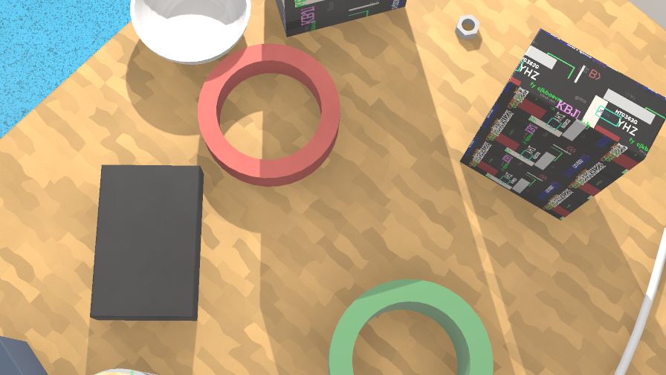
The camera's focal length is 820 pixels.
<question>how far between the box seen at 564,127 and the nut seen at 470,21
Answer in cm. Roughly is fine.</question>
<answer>19</answer>
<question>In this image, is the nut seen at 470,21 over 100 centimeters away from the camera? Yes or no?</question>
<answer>No.</answer>
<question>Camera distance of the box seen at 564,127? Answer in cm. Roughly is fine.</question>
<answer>47</answer>
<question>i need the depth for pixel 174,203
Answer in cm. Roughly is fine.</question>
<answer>57</answer>
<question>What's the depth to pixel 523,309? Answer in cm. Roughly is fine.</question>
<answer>59</answer>
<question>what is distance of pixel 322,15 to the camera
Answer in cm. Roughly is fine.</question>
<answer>61</answer>
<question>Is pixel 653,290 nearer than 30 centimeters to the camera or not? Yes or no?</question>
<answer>No.</answer>
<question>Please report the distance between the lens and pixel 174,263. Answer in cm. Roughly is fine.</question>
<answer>56</answer>
